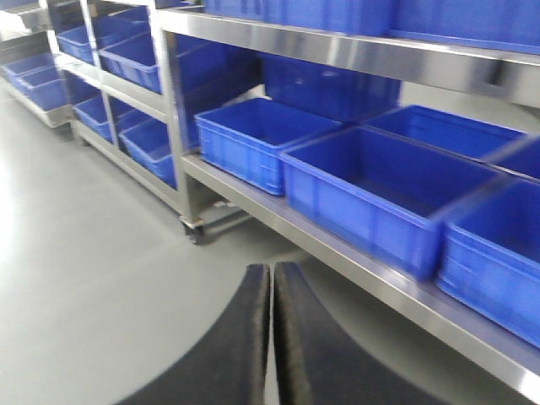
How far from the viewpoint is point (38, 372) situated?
121.2cm

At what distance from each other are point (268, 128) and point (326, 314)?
145.2 centimetres

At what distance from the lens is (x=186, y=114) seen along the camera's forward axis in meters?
1.427

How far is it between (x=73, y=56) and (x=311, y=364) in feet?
8.501

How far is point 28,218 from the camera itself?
200.0 centimetres

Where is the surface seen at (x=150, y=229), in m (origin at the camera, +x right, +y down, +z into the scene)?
(-0.494, 0.166, 1.729)

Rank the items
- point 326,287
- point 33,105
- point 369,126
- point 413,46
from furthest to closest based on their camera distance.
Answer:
1. point 33,105
2. point 326,287
3. point 369,126
4. point 413,46

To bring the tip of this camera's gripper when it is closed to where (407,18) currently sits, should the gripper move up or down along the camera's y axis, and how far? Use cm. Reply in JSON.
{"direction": "up", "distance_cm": 38.7}

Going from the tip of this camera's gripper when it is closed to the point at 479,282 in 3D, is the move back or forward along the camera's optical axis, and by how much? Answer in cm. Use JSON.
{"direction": "forward", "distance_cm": 67.7}

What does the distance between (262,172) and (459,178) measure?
1.767ft

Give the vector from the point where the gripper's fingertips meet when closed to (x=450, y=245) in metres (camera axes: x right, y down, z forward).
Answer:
(0.357, 0.081, 0.708)

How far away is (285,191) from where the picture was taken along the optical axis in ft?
3.739

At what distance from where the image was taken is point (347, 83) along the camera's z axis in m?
1.405

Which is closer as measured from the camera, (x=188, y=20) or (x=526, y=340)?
(x=526, y=340)

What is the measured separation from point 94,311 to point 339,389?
1537 millimetres

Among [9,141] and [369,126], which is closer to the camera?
[369,126]

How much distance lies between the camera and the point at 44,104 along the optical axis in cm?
269.4

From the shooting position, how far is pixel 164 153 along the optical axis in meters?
1.891

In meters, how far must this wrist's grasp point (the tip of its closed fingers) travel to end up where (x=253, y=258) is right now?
1.433

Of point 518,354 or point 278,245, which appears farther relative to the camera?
point 278,245

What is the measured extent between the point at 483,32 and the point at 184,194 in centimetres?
110.0

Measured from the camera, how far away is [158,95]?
1539 mm

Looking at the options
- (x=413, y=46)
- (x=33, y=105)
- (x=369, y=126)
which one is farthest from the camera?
(x=33, y=105)

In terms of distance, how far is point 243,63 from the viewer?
1501mm

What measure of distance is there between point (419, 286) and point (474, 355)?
0.164 meters

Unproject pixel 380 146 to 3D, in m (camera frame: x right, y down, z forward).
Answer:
(0.307, -0.119, 1.166)

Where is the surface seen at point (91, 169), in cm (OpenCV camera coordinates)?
(-95.8, -10.6, 224.9)
